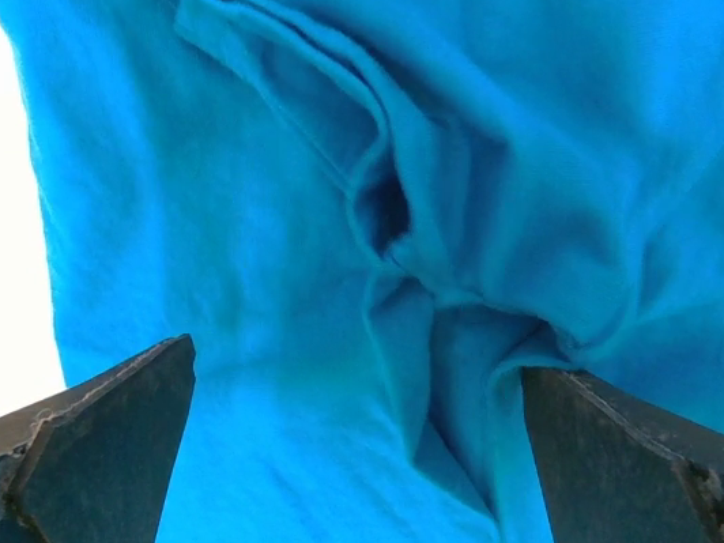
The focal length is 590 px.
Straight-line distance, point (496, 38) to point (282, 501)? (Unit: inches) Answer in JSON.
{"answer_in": 5.3}
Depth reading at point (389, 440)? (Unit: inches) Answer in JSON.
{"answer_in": 6.0}
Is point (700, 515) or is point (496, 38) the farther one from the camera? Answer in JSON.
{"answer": "point (496, 38)"}
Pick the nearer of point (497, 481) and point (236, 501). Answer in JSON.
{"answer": "point (497, 481)"}
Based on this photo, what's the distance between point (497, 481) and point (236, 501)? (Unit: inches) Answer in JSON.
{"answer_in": 3.0}
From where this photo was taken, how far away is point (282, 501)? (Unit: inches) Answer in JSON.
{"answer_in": 6.6}
